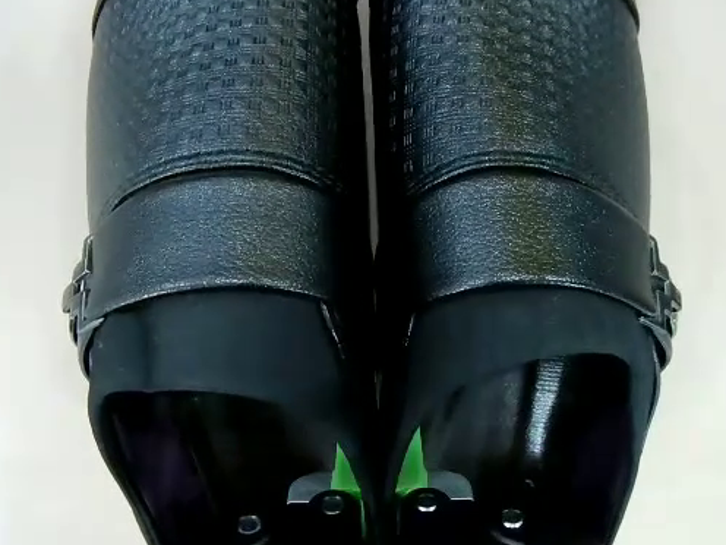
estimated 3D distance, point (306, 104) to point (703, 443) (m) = 0.24
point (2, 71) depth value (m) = 0.16
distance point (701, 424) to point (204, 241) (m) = 0.24
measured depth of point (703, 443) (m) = 0.22
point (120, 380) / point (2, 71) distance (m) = 0.15
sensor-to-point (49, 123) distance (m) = 0.17
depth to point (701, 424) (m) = 0.21
